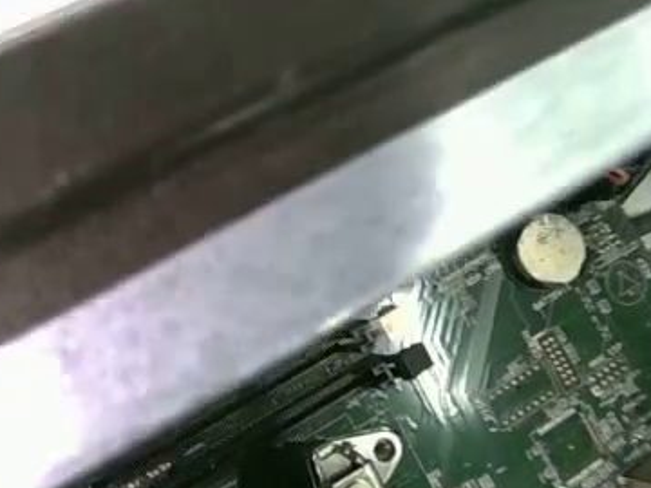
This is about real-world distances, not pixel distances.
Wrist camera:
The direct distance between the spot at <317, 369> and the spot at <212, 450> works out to 33 millimeters.
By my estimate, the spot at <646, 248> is 219 millimeters from the camera.
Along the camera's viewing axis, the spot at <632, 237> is 218 millimeters out.
